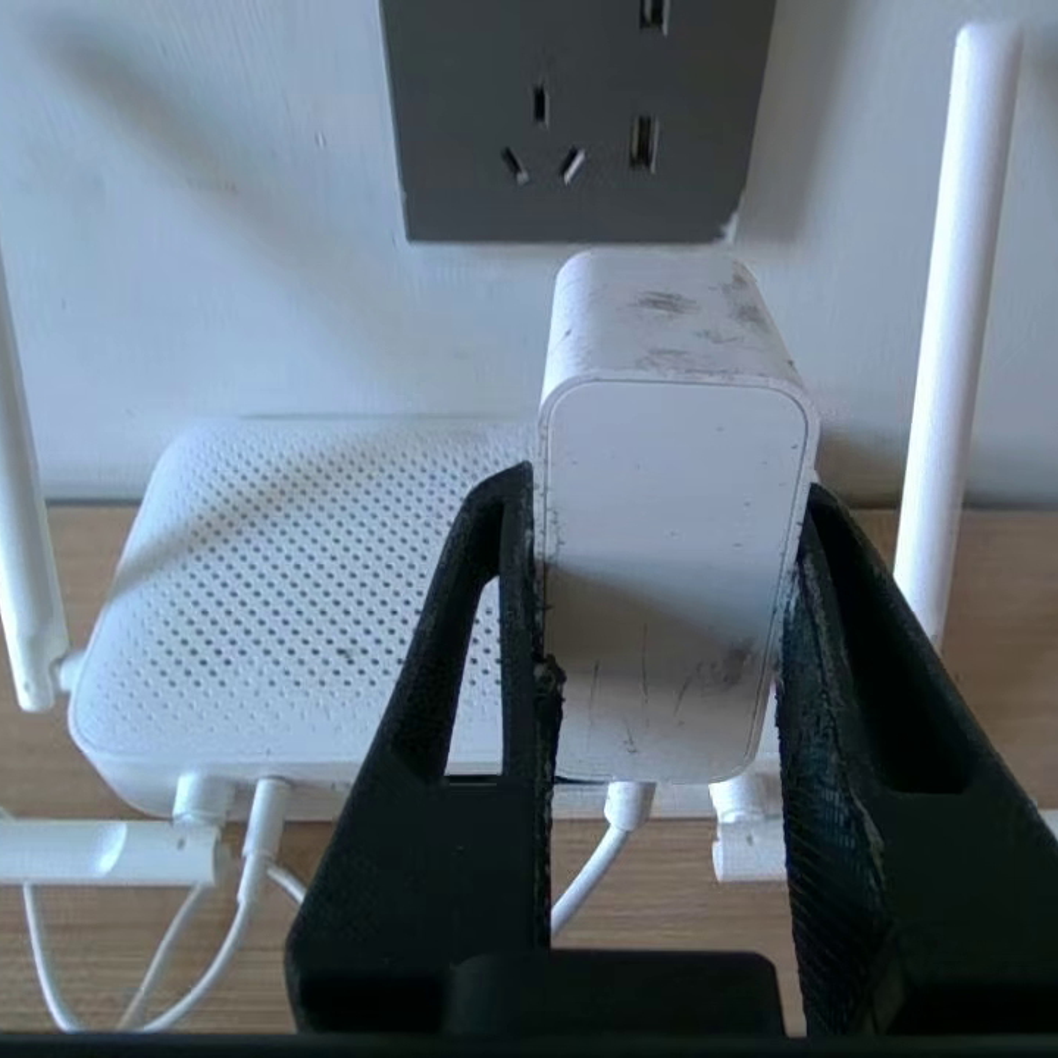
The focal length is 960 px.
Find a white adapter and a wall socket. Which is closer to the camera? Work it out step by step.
White adapter: at (661, 663), depth ≈ 11.8 cm
Wall socket: at (570, 100), depth ≈ 21.6 cm
Comparison: 11.8 < 21.6
Closer: white adapter
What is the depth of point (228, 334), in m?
0.264
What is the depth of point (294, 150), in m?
0.229
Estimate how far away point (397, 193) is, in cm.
23.9
